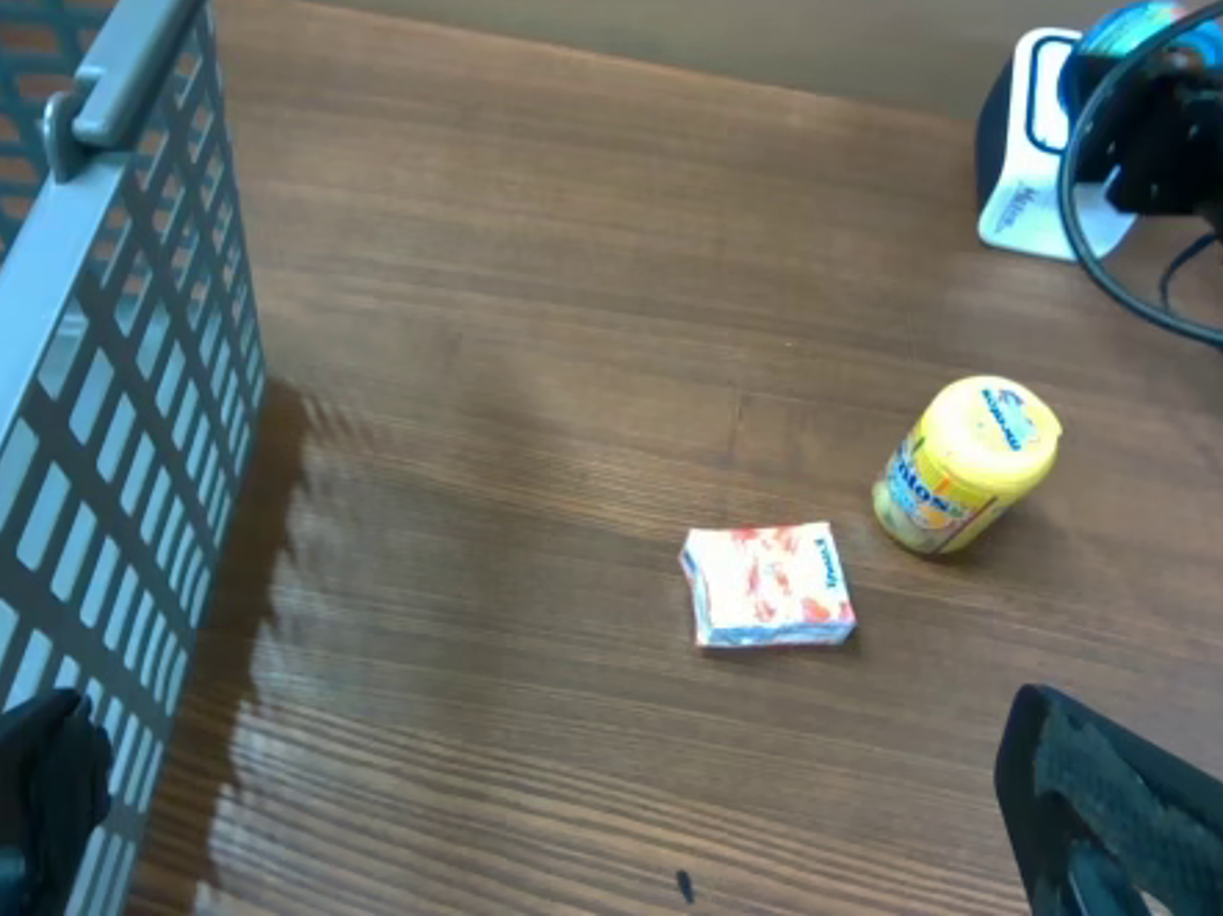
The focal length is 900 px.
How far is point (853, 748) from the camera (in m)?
0.410
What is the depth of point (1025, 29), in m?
0.602
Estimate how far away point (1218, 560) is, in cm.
47.3
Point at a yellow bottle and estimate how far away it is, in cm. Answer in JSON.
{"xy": [972, 460], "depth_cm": 39.5}
